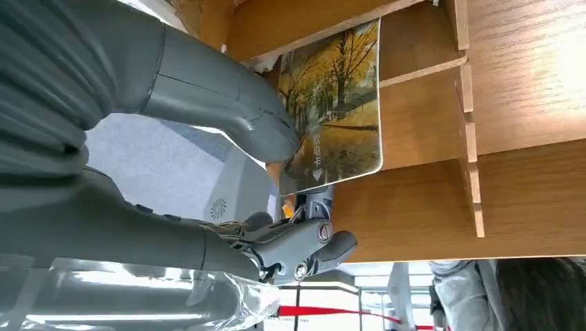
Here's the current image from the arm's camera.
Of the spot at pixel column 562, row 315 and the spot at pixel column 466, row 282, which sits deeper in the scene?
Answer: the spot at pixel column 466, row 282
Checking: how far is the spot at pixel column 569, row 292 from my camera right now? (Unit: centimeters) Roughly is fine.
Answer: around 54 cm
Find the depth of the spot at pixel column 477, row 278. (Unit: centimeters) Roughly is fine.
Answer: around 65 cm
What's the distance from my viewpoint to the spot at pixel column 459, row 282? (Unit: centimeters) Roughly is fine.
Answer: around 65 cm
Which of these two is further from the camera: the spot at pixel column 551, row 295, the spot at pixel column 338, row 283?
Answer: the spot at pixel column 338, row 283
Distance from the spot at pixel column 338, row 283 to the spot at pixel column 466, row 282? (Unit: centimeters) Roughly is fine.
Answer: around 474 cm
